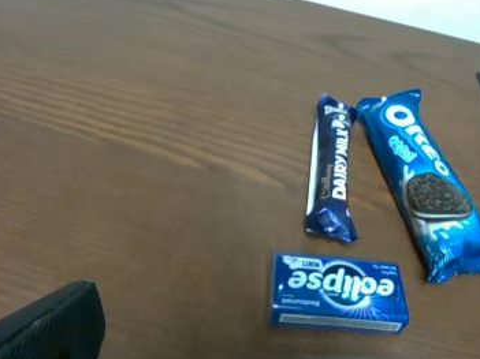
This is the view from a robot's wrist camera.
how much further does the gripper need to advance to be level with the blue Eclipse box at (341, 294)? 11.5 centimeters
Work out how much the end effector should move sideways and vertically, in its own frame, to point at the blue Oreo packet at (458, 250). Right 9.6 centimeters, down 10.1 centimeters
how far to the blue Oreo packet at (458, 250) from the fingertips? 20.1 centimeters
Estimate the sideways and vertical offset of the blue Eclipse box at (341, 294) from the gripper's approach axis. Right 2.2 centimeters, down 10.8 centimeters
